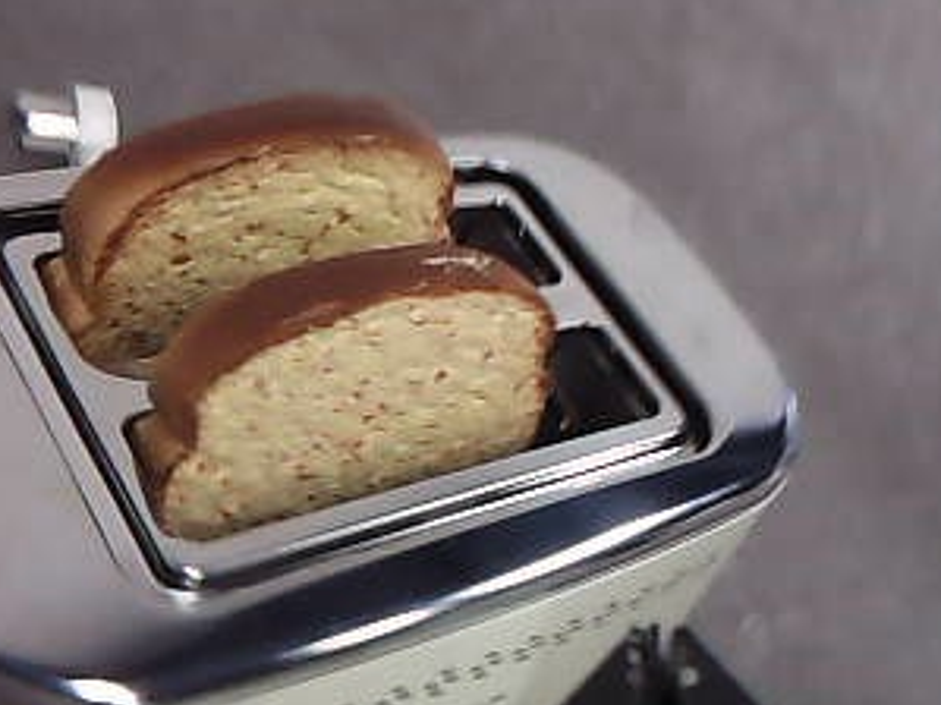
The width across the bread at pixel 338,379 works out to 5.7 cm.
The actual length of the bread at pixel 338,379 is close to 10.1 cm.
